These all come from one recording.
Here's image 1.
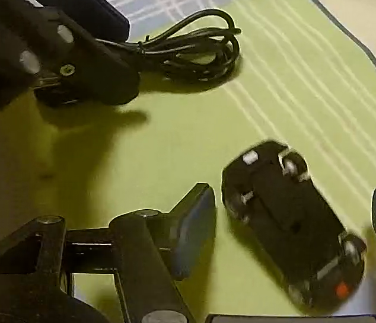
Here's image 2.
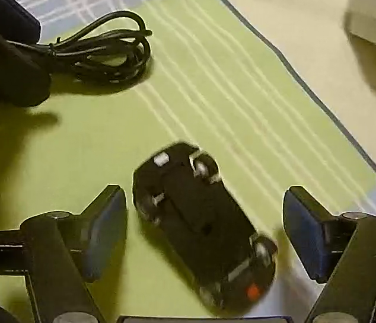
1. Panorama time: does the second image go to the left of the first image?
no
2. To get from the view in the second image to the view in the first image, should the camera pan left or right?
left
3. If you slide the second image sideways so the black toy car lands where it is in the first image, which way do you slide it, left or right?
right
